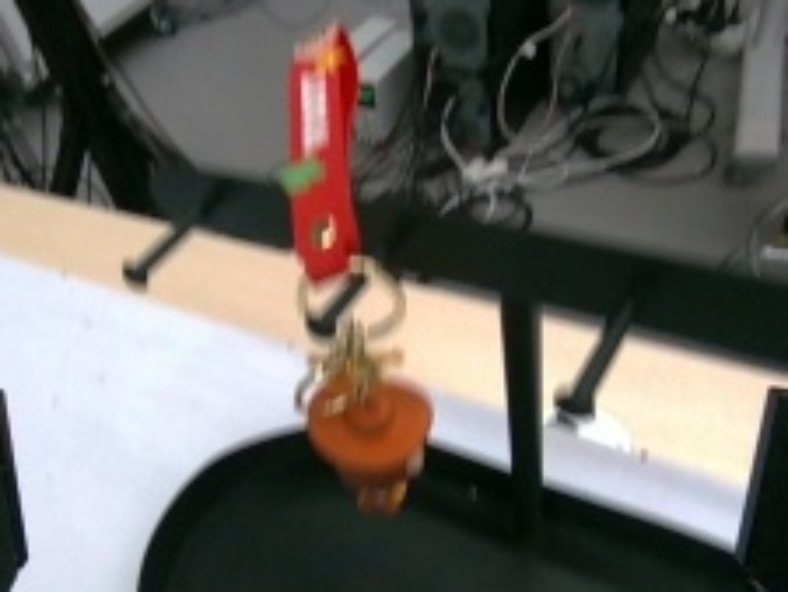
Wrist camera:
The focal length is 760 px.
Input: Looking at the picture, what's the actual width of the red strap in mm? Roughly is fine. Number only.
Output: 16
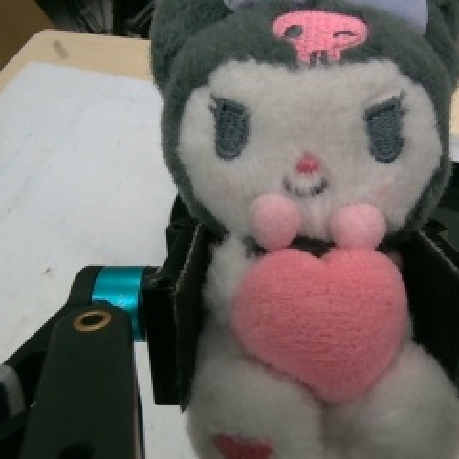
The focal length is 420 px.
Input: Looking at the picture, what's the actual width of the pink heart at pixel x=318, y=320 in mm? Roughly is fine. Number only.
Output: 29
